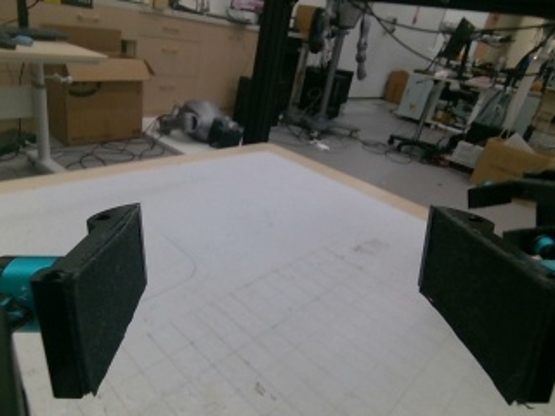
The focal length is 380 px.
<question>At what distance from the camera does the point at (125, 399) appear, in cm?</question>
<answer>Roughly 21.0cm.</answer>
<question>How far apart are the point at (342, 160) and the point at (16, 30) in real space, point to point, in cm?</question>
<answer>Roughly 219.5cm.</answer>
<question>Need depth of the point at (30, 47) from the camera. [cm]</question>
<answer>Roughly 133.2cm.</answer>
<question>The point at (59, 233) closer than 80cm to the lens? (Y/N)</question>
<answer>Y.</answer>
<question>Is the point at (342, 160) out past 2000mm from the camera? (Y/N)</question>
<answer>Y.</answer>
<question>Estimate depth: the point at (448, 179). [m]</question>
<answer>Roughly 2.998m.</answer>
